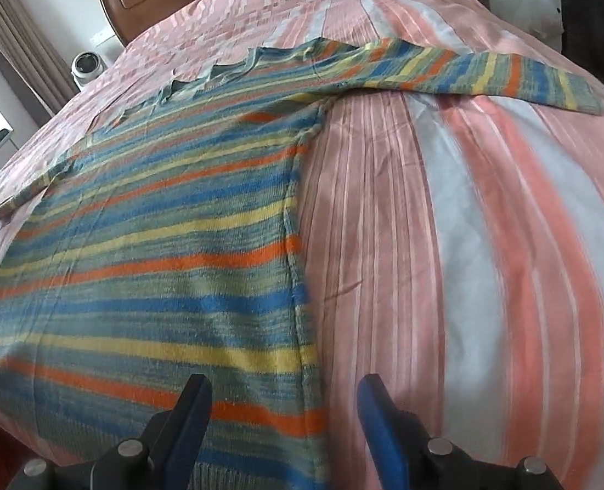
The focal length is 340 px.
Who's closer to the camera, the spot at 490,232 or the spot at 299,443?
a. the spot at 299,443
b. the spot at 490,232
a.

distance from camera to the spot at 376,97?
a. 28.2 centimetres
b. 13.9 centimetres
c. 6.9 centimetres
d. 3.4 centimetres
a.

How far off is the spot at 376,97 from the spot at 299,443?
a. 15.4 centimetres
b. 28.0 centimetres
b.

